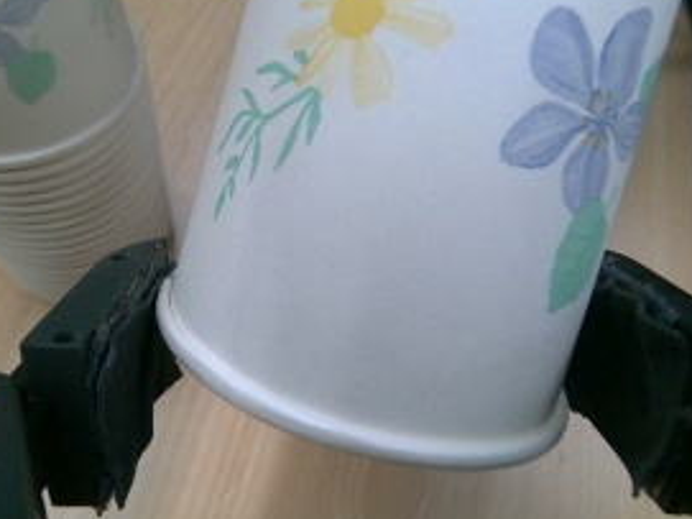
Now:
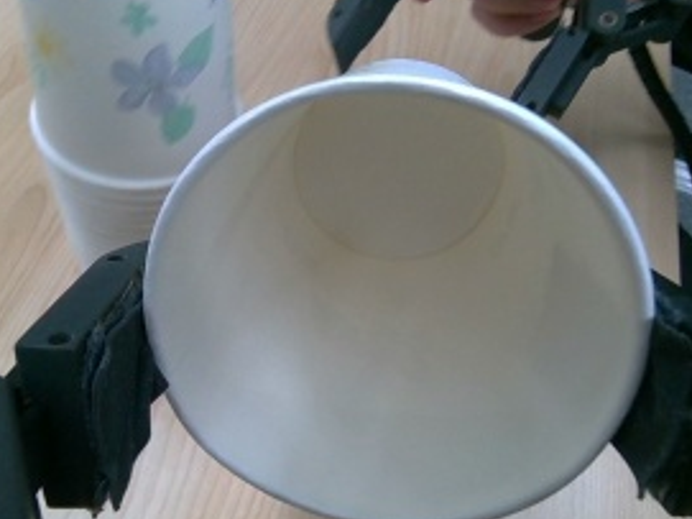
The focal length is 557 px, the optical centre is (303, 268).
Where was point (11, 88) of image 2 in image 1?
out of view
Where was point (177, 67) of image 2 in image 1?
out of view
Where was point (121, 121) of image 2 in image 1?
out of view
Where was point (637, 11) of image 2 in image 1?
out of view
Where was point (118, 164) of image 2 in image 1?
out of view
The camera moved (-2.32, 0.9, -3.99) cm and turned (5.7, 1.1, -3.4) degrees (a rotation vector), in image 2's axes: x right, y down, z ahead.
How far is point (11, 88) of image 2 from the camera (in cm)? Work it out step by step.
In image 1: out of view, so can't triangulate
Depth by eye ≈ 31.5 cm
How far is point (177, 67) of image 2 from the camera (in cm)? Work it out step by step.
In image 1: out of view, so can't triangulate
Depth by eye ≈ 15.2 cm
